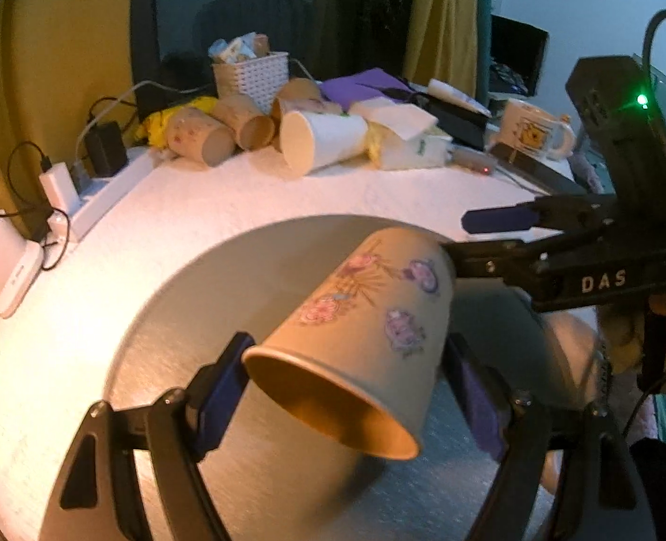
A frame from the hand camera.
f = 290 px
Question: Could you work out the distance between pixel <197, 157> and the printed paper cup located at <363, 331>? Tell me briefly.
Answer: About 0.33 m.

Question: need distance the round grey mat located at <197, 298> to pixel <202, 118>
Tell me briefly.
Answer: About 0.25 m.

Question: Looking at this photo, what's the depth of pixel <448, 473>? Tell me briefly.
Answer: About 0.11 m from the camera.

